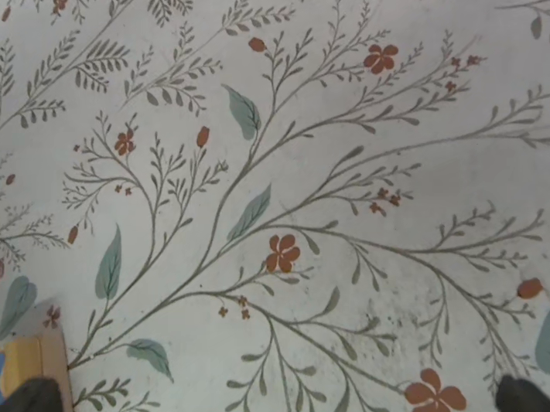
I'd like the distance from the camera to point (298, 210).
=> 0.227 m from the camera.
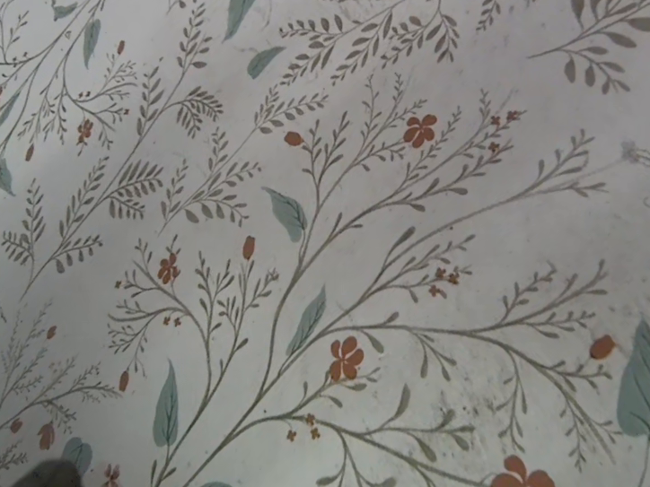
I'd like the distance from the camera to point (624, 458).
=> 0.186 m from the camera.
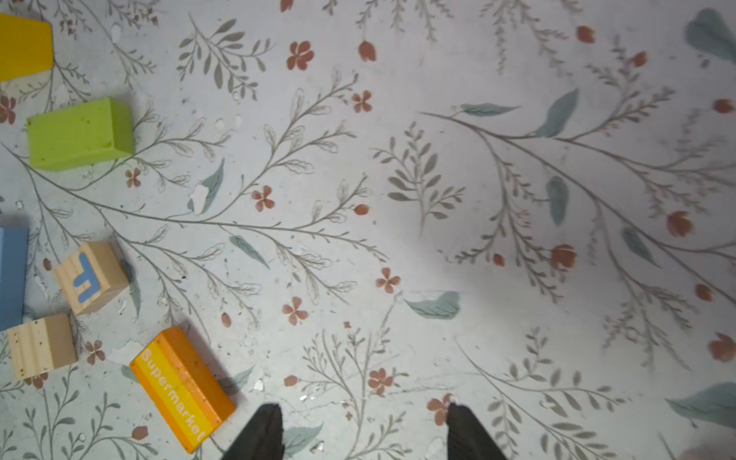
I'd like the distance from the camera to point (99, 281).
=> 0.197 m from the camera.
